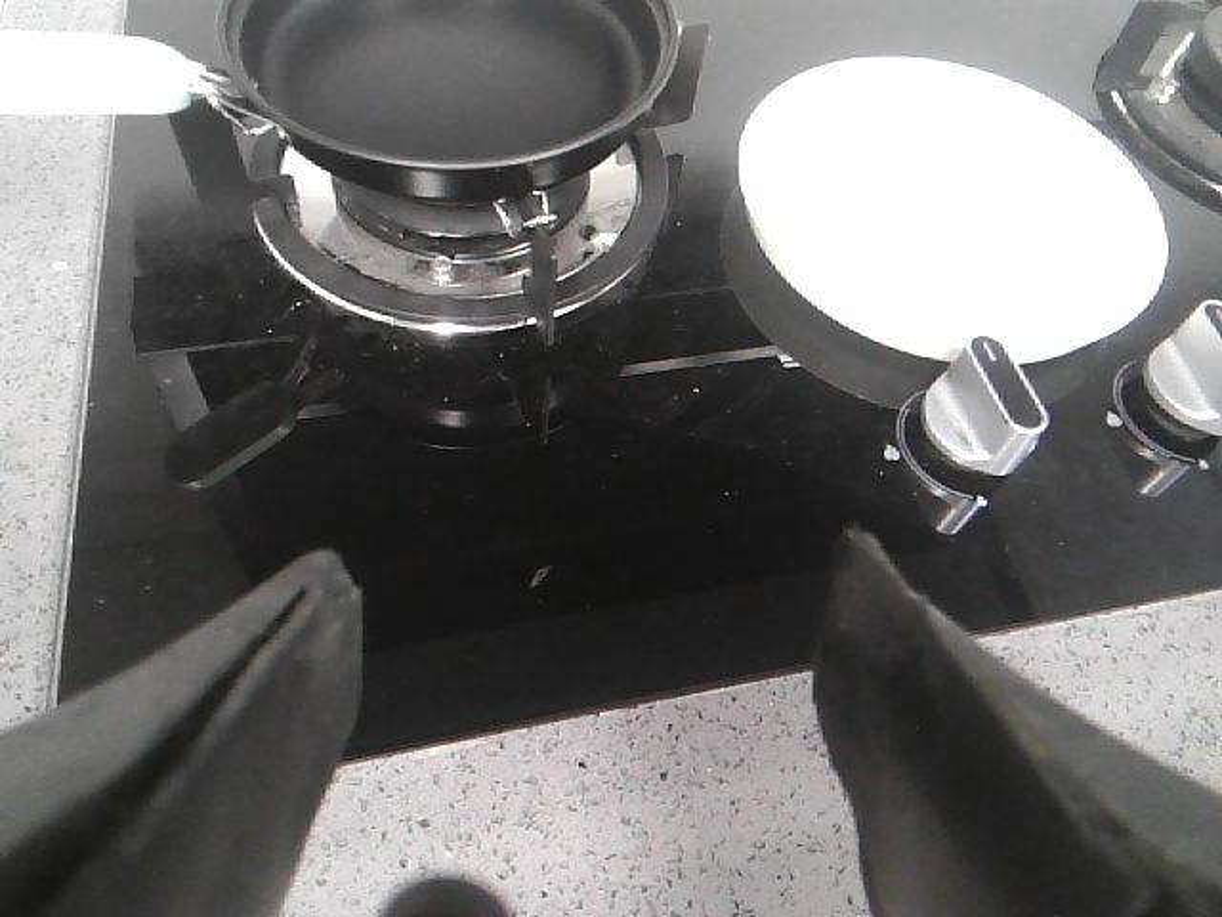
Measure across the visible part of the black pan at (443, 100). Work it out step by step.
Actual span ~ 13.6 cm
Edge pixels: (247, 100), (657, 100)
Span in the image = 657 - 247 = 410 px
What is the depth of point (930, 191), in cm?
44.7
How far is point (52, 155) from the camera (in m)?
0.417
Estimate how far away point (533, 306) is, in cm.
36.9
